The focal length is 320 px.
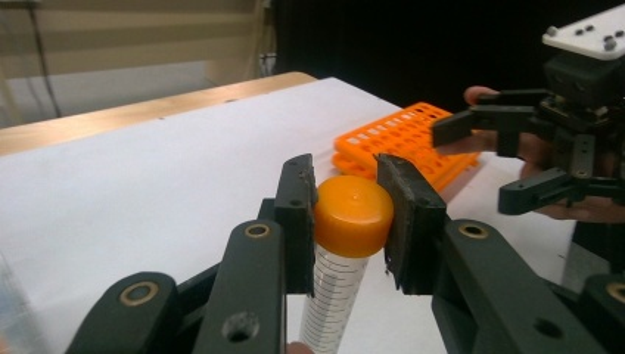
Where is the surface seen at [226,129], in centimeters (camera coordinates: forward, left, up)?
(45.7, 12.3, 6.9)

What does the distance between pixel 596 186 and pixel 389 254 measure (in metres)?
0.184

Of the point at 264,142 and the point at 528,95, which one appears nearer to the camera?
the point at 528,95

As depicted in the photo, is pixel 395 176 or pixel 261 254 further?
pixel 395 176

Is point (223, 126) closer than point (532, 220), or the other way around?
point (532, 220)

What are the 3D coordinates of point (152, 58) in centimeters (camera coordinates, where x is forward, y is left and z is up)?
(155.1, 77.9, 58.0)

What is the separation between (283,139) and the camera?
0.460m

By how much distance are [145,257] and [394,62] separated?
1198 mm

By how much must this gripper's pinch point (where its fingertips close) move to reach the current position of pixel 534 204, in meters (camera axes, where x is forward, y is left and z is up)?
(0.090, -0.131, -0.015)

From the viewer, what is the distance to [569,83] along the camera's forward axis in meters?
0.231

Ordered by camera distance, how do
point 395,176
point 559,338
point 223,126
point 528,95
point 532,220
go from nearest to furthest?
point 559,338
point 395,176
point 528,95
point 532,220
point 223,126

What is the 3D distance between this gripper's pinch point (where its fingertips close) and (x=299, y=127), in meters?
0.395

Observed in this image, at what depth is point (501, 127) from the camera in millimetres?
270

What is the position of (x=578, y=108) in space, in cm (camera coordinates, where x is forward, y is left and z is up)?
(23.6, -19.8, 5.1)

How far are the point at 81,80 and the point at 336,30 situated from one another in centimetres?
150.6

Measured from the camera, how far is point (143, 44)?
149.0 cm

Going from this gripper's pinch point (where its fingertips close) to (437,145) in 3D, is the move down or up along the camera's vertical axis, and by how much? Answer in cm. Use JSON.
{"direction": "up", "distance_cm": 3.1}

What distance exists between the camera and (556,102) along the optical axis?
250mm

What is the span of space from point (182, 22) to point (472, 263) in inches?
71.29

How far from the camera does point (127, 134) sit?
0.406 meters

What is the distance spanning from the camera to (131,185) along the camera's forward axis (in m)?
0.333

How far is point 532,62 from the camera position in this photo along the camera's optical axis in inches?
35.62

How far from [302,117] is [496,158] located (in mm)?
317

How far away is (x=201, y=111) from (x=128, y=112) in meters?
0.113

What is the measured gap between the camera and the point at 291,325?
218 mm

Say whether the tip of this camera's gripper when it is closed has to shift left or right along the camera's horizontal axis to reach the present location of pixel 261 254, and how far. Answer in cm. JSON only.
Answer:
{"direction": "left", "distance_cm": 2.0}

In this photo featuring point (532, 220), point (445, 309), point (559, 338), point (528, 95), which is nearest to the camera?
point (559, 338)
